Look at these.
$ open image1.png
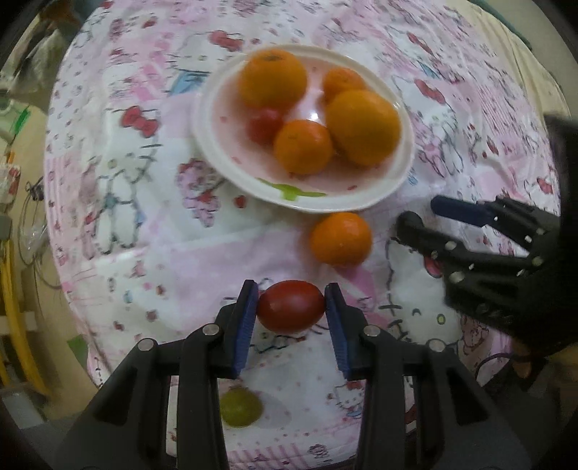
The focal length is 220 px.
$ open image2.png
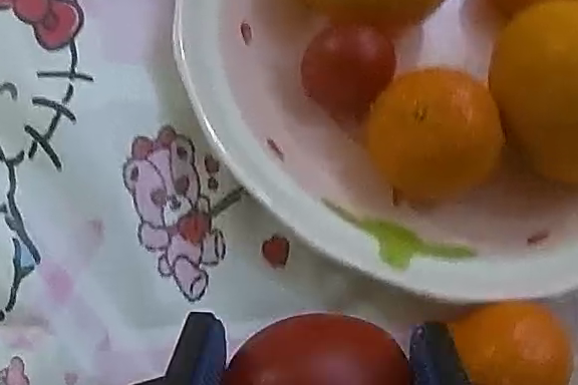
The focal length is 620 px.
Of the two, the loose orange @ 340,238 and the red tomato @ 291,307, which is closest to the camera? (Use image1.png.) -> The red tomato
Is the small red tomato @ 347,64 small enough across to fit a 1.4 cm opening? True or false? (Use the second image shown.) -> False
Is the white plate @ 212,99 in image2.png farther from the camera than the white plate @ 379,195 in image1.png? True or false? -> True
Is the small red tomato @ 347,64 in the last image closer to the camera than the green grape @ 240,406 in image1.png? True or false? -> False
